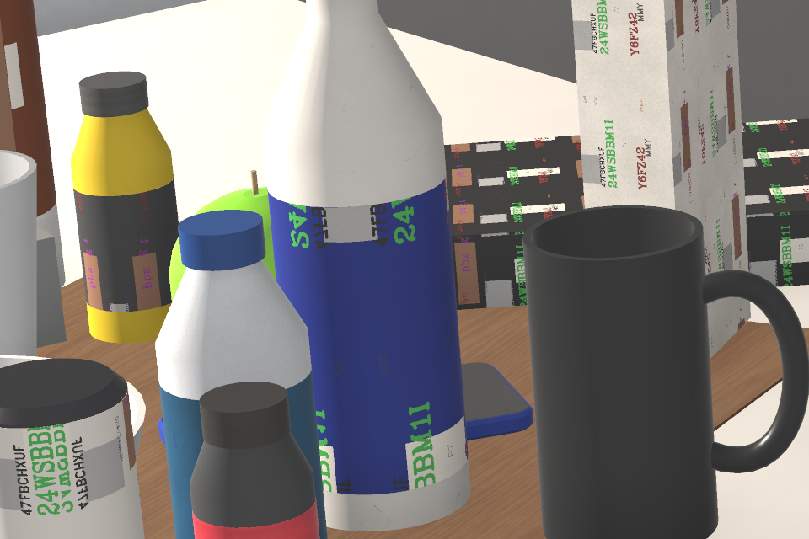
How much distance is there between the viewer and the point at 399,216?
119.3 cm

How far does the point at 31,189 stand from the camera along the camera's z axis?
1363 millimetres

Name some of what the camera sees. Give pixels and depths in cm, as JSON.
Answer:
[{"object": "bottle", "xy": [123, 209], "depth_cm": 144.0}]

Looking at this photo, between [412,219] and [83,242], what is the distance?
29.8 cm

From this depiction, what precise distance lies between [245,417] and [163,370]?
69 millimetres

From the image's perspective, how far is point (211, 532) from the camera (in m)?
1.10

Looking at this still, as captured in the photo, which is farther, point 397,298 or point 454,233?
point 454,233

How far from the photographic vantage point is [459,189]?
1526 mm

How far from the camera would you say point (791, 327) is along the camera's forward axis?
117.1cm

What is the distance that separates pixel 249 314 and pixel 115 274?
0.33 metres

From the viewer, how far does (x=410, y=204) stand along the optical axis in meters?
1.20

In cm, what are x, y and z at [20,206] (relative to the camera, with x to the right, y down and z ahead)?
(-16.0, -2.6, 135.6)

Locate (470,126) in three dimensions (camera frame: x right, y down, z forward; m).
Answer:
(0.036, -0.078, 1.765)

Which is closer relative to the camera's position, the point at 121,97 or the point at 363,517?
the point at 363,517

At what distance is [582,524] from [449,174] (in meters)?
0.39

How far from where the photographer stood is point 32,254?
137.3 centimetres

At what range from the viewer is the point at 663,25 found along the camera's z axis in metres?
1.30

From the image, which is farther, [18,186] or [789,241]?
[789,241]
